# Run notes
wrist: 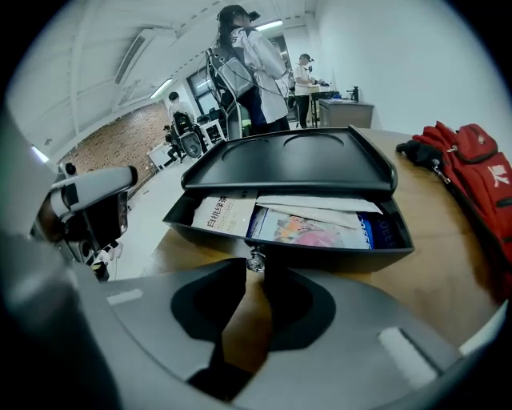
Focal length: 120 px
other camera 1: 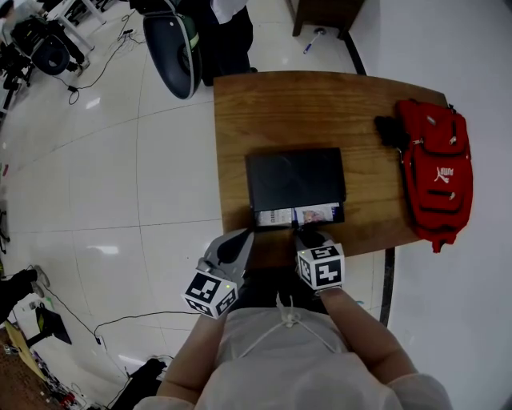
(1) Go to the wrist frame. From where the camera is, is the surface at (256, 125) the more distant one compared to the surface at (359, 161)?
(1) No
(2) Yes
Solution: (2)
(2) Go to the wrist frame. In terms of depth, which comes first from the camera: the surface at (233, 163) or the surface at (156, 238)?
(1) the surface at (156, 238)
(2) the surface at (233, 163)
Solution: (2)
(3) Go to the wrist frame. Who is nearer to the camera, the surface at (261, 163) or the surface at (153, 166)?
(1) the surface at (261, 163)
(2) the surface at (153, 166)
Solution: (1)
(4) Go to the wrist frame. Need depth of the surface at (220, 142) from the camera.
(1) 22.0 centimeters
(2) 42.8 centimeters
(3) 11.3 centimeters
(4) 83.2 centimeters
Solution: (1)
